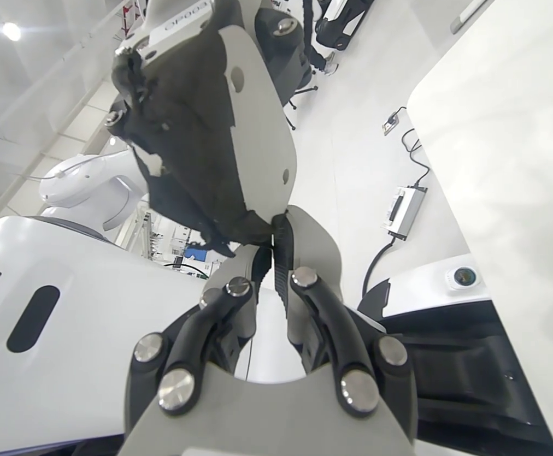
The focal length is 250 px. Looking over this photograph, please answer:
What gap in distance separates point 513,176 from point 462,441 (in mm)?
655

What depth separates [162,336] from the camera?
0.249 ft

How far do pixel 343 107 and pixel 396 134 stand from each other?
934 millimetres

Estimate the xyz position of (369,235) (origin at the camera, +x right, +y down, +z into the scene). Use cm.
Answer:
(59.6, 4.5, 158.6)

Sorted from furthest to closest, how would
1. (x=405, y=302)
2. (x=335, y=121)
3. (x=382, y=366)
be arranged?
(x=335, y=121) → (x=405, y=302) → (x=382, y=366)

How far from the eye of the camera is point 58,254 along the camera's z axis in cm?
30.9

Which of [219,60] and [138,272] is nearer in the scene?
[219,60]

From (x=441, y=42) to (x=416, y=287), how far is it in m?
1.462

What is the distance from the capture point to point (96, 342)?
295 millimetres

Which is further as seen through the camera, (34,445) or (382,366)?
(34,445)

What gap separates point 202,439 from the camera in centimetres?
5.4

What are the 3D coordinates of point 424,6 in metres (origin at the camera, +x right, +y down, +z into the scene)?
(0.964, -1.447, 1.539)

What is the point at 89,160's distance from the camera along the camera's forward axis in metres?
0.409

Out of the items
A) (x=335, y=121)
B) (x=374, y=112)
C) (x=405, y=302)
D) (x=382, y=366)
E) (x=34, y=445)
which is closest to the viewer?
(x=382, y=366)

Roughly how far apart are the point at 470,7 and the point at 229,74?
1.869 metres

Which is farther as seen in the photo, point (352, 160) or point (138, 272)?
point (352, 160)

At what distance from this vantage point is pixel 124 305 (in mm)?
321

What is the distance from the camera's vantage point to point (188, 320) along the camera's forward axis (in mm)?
77

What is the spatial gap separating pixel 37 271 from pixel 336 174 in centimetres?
208.5

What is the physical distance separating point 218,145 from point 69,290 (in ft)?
1.099

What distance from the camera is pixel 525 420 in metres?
0.570

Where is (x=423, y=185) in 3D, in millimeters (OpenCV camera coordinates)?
(759, -222, 1264)

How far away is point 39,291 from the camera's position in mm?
281
